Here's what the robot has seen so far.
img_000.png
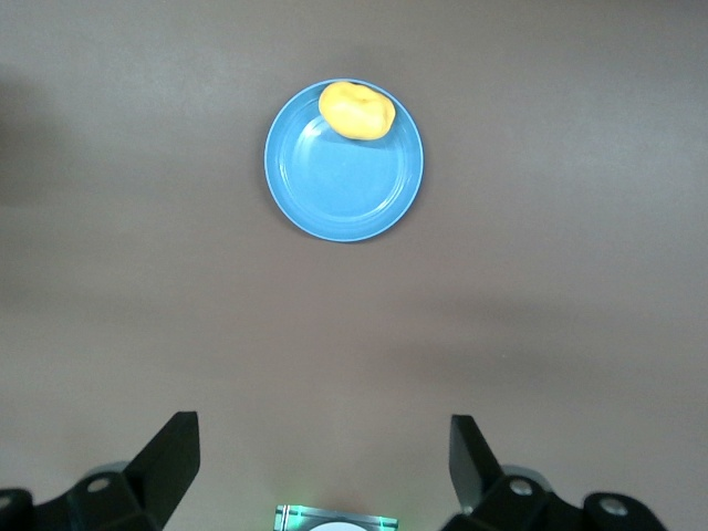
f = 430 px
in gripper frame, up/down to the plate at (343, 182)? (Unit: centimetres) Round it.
12cm up
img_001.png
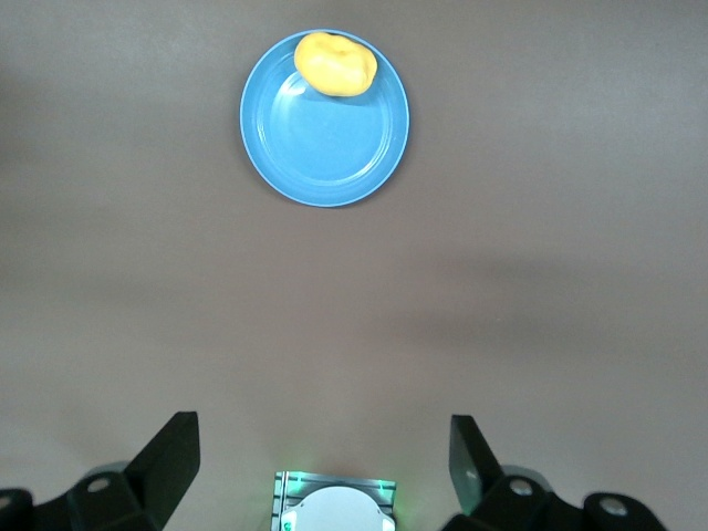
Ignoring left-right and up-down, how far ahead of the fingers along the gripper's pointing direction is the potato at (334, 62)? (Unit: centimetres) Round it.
~32cm
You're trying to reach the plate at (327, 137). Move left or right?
Left
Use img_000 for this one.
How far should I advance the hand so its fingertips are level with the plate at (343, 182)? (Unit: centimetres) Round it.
~41cm
